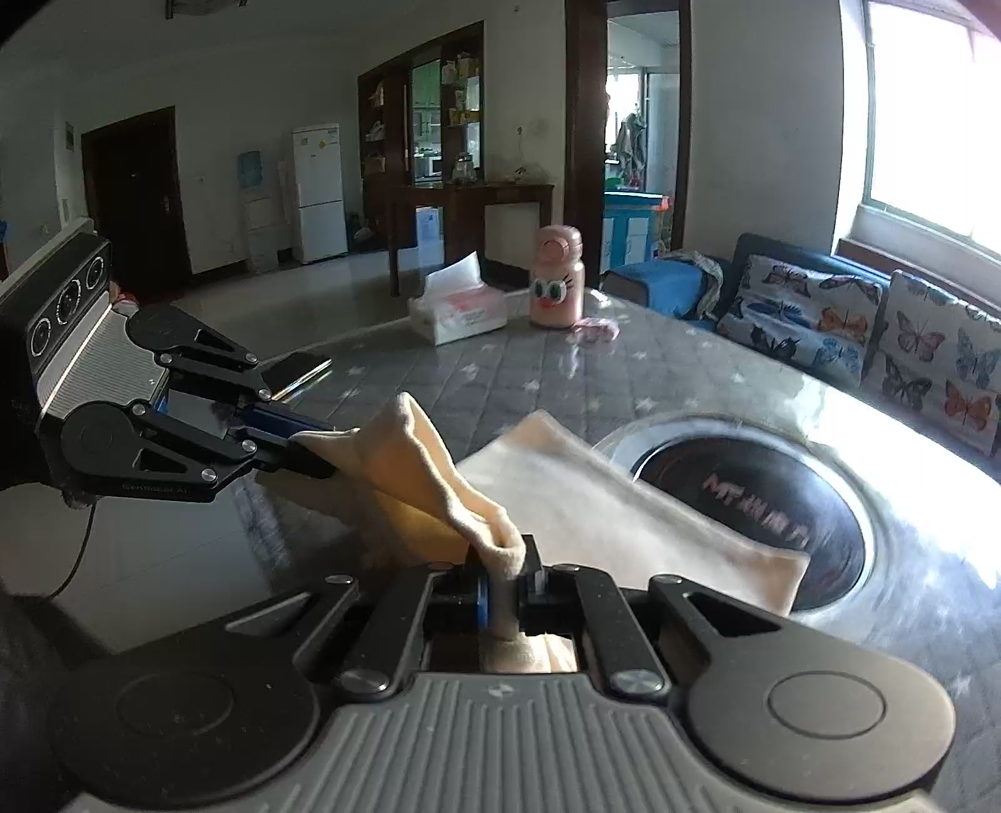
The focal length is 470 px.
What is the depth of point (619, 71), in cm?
307.3
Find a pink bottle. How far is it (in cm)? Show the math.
Location: (557, 269)
Edge pixels: (530, 277), (584, 277)
Span in pixels = 584 - 530 = 54 px
Actual span ~ 8.1 cm
Depth = focal length * actual span / span in pixels = 470 * 8.1 / 54 = 70.5 cm
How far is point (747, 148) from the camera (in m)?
1.61
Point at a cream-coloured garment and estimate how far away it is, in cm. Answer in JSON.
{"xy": [585, 512], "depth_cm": 35.9}
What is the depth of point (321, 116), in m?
3.80
